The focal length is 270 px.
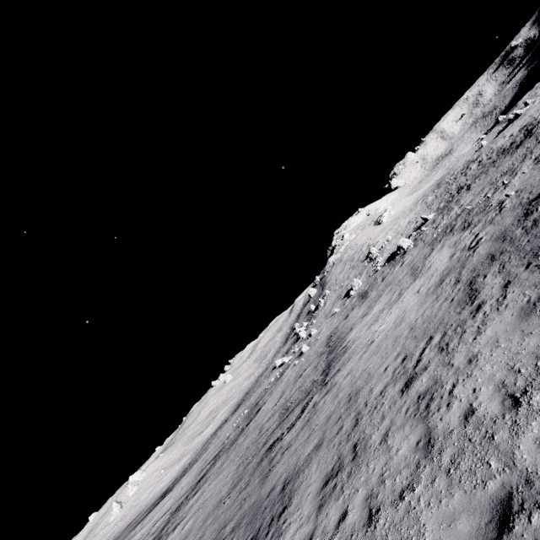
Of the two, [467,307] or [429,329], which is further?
[429,329]

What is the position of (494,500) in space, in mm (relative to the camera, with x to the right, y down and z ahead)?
(3696, 3793, 4438)

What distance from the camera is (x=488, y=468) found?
4.94 m

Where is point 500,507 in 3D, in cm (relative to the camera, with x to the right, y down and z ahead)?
(367, 378, 430)

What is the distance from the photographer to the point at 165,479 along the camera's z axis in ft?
183

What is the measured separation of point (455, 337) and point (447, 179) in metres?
56.0

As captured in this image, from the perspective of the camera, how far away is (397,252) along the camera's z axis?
36.3 metres

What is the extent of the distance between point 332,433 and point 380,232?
216ft

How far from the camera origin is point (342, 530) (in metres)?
6.57

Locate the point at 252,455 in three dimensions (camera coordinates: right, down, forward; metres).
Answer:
(-1.16, 12.42, 18.11)

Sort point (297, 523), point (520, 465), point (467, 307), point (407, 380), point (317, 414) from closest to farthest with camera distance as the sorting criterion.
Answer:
point (520, 465), point (297, 523), point (407, 380), point (467, 307), point (317, 414)

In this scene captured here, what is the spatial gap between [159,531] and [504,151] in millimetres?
50092

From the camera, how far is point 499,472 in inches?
187

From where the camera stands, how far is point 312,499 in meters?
8.59

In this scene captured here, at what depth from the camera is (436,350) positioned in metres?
9.80

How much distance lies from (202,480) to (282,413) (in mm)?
11699

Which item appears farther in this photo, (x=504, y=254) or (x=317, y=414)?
(x=317, y=414)

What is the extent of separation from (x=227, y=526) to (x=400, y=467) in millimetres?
10193

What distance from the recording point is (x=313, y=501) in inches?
334

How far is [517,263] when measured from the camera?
10312mm

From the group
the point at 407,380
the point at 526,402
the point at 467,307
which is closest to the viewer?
the point at 526,402

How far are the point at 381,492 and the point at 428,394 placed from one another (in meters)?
3.07

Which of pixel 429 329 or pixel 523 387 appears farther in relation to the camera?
pixel 429 329
